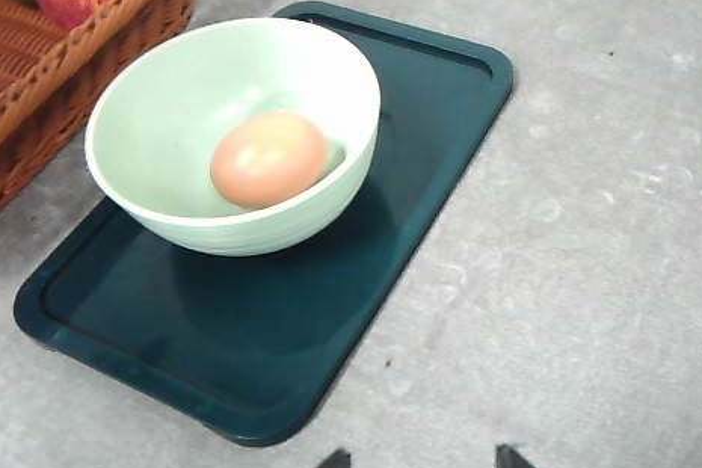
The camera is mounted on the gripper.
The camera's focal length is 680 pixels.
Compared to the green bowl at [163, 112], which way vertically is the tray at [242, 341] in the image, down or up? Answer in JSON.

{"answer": "down"}

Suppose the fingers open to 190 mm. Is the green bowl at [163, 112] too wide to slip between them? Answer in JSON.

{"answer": false}

